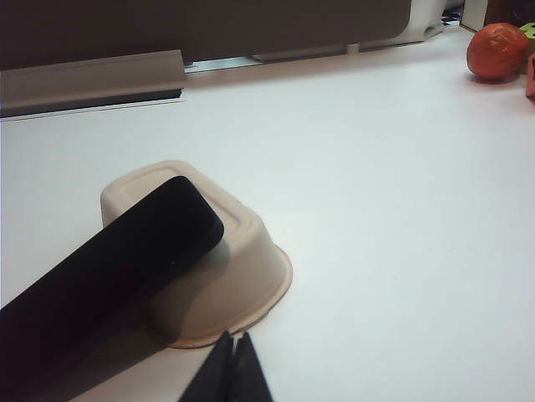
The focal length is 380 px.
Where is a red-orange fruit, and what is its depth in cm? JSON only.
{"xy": [498, 51], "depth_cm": 51.9}
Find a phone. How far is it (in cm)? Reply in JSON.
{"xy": [109, 268], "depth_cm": 23.1}
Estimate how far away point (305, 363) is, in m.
0.227
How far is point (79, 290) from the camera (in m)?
0.230
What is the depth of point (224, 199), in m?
0.289
